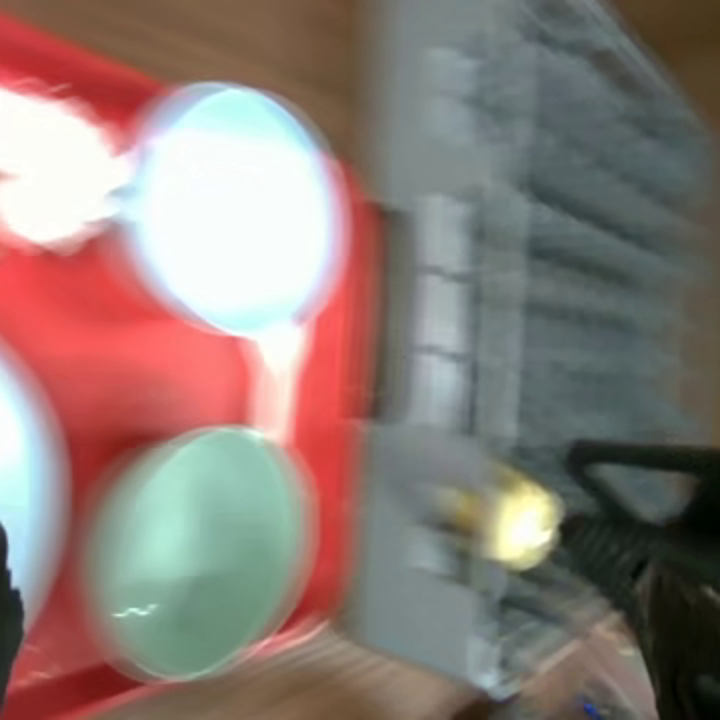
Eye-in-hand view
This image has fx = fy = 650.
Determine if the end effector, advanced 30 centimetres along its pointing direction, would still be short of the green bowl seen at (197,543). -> No
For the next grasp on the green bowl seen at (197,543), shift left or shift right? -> Left
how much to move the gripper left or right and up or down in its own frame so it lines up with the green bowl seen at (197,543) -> 7.2 centimetres to the left; 17.0 centimetres down
